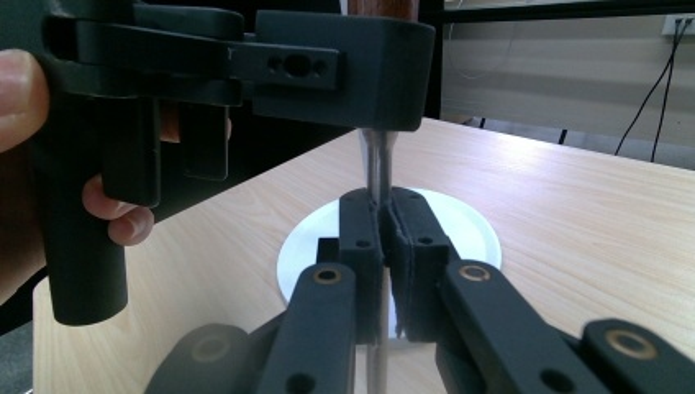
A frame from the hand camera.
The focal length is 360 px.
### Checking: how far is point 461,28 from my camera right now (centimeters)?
Close to 149.3 centimeters.

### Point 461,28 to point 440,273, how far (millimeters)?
1657 millimeters or so.

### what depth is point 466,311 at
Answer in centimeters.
I'd say 6.0 centimeters.

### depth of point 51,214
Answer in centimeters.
Roughly 14.7 centimeters.

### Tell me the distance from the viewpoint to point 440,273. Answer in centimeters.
Around 7.5 centimeters.

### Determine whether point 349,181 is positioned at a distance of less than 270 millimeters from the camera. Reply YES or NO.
NO

